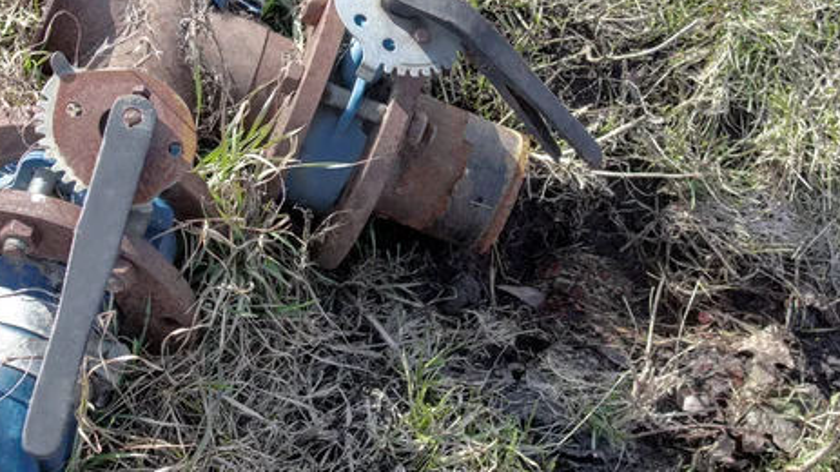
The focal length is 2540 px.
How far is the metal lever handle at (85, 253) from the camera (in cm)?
177.9
